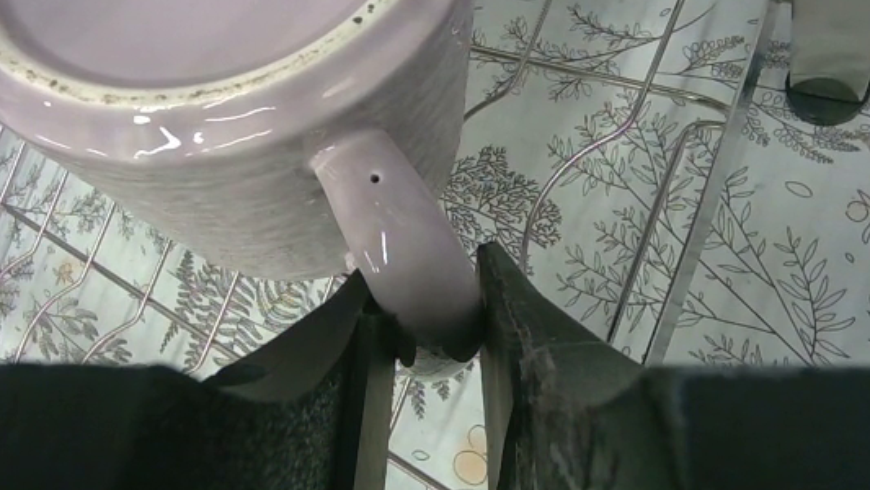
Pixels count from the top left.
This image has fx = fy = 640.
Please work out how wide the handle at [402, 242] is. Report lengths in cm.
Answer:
Roughly 1.6 cm.
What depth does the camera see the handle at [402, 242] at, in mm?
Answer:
105 mm, roughly.
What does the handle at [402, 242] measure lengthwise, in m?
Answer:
Around 0.047 m, longest side.
